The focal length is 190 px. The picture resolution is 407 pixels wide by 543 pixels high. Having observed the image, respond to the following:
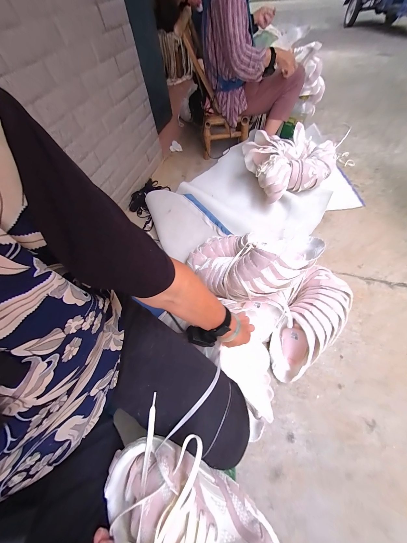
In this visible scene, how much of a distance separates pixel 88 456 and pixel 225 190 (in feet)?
3.87

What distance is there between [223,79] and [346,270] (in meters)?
1.11

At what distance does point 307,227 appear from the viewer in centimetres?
94.7

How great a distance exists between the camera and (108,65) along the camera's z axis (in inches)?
30.13

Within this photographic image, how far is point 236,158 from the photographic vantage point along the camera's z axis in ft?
4.01

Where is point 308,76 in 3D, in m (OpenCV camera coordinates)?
(0.573, -1.061, 1.025)

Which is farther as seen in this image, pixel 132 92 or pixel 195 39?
pixel 195 39

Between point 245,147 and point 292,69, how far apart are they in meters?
0.38

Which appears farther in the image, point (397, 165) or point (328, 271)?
point (397, 165)

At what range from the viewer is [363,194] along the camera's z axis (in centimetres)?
105.8

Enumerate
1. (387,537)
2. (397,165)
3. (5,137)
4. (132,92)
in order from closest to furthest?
(5,137)
(387,537)
(132,92)
(397,165)

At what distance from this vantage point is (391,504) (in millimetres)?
484

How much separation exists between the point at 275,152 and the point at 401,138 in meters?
0.94

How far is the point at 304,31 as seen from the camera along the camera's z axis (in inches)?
41.68

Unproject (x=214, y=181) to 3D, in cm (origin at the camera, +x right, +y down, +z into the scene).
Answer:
(6.8, -56.2, 117.5)

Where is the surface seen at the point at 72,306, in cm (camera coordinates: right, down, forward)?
(-13.0, 3.5, 18.6)

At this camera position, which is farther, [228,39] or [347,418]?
[228,39]

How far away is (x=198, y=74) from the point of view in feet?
3.30

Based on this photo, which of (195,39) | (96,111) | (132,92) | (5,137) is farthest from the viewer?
(195,39)

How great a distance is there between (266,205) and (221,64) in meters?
0.70

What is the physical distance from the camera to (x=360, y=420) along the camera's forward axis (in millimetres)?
572

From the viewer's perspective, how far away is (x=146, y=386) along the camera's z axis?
0.30 m

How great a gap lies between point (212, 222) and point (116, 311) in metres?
0.73
